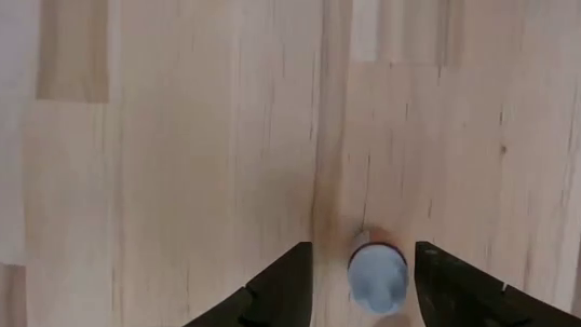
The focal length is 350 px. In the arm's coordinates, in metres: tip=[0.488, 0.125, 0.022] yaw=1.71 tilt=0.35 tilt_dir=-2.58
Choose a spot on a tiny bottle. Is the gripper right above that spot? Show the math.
Tiny bottle: at (376, 276)
Spot straight below the gripper: (367, 254)
Gap right in the picture: about 0.003 m
Gap up in the picture: about -0.003 m
Picture right, in the arm's axes = (cos(yaw), sin(yaw)) = (cos(1.71), sin(1.71)) = (-0.139, 0.990)
Picture up, in the arm's axes = (-sin(yaw), cos(yaw)) = (-0.990, -0.139)
Move = gap right * picture right + gap up * picture up = 0.003 * (-0.139, 0.990) + (-0.003) * (-0.990, -0.139) = (0.003, 0.003) m
Goal = tip + move = (0.488, 0.125) + (0.003, 0.003) = (0.491, 0.128) m
Distance to move = sqrt(0.003^2 + 0.003^2) = 0.004 m
Lined up (within 0.02 m)? 0.004 < 0.02, so yes
